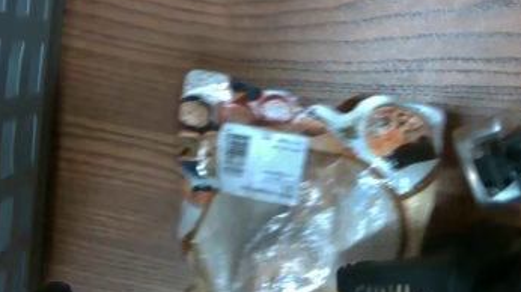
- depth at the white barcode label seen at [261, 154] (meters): 0.277
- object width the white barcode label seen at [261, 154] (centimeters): 4.8
